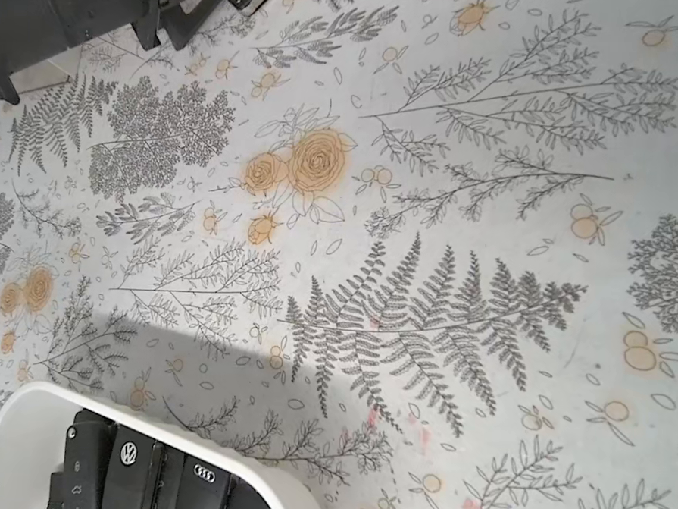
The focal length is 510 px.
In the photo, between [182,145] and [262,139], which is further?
[182,145]

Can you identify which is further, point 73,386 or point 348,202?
point 73,386

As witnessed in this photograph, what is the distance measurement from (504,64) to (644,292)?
13.3 cm

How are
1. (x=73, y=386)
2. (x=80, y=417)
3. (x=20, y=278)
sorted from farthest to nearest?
(x=20, y=278) → (x=73, y=386) → (x=80, y=417)

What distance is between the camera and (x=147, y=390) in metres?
0.353

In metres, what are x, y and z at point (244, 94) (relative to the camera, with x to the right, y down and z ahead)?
(-0.074, -0.113, 0.378)

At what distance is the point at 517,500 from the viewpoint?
260 mm

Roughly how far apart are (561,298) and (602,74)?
4.31 inches

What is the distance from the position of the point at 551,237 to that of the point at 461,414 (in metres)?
0.095

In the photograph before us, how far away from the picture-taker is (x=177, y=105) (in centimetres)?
40.3

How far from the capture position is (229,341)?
1.102 ft

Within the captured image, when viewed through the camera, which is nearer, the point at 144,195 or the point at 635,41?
the point at 635,41

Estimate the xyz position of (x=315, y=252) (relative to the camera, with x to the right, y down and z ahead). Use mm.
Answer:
(-18, -1, 327)

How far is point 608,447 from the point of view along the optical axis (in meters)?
0.253

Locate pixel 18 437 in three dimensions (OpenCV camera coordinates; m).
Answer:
(-0.230, 0.123, 0.327)

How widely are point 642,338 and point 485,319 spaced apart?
0.209ft

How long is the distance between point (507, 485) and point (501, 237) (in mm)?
114

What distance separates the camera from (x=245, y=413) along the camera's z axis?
12.64 inches

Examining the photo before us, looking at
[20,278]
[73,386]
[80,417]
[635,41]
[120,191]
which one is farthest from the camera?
[20,278]

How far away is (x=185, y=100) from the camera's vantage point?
400mm

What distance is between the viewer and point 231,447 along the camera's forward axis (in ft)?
1.049

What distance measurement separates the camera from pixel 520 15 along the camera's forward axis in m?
0.315

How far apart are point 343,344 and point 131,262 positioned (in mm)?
190
